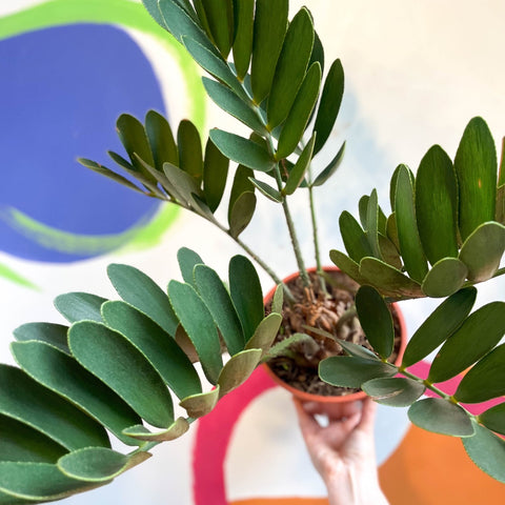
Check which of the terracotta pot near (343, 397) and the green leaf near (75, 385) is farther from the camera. terracotta pot
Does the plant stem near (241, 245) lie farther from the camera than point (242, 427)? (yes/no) no
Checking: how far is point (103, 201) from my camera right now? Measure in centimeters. 111.9
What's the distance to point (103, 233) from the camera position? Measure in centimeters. 110.0
